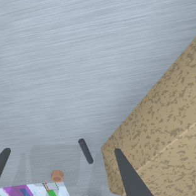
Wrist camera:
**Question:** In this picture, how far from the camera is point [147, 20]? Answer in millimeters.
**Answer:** 121 mm

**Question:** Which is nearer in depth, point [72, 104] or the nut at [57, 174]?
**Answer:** Point [72, 104]

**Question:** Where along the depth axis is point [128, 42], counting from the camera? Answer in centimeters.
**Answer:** 12.6 cm

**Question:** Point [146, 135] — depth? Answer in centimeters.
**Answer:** 12.5 cm

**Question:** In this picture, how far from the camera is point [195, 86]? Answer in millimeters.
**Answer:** 111 mm

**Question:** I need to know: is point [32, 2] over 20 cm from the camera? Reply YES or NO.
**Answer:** NO

